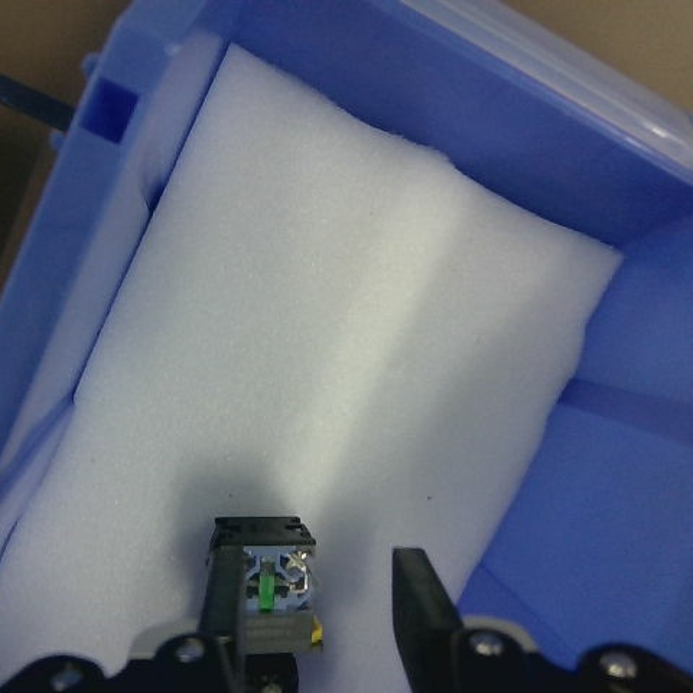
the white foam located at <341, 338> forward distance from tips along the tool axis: 9.8 centimeters.
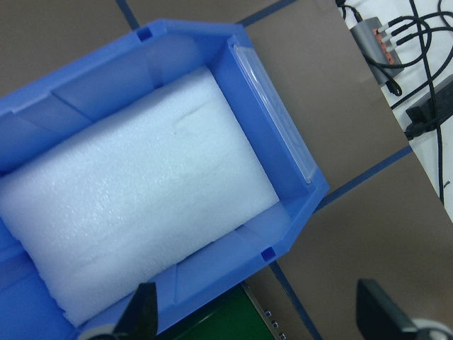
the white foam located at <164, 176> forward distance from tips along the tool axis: 19.6 centimeters.
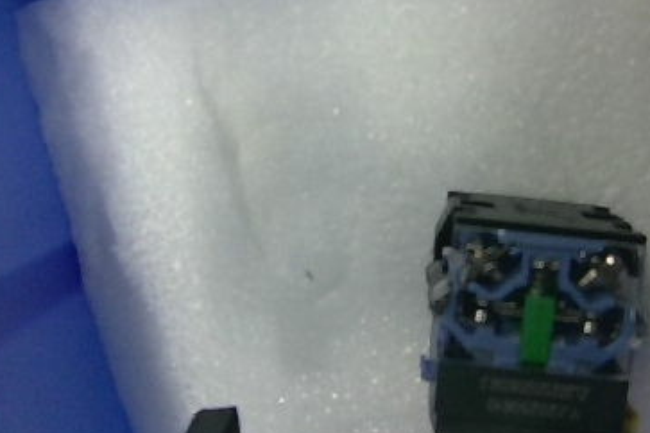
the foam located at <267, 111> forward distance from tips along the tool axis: 1.8 centimeters.
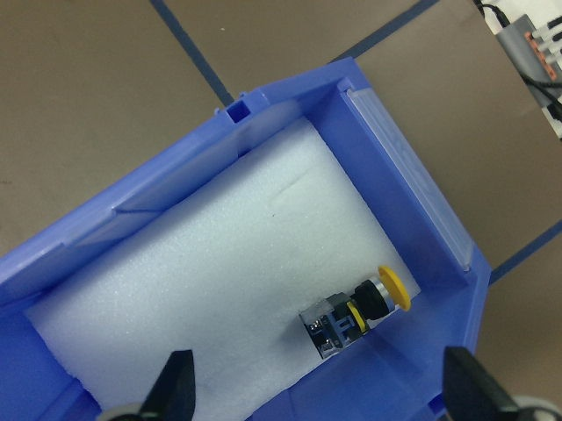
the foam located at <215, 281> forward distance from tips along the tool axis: 15.3 centimeters.
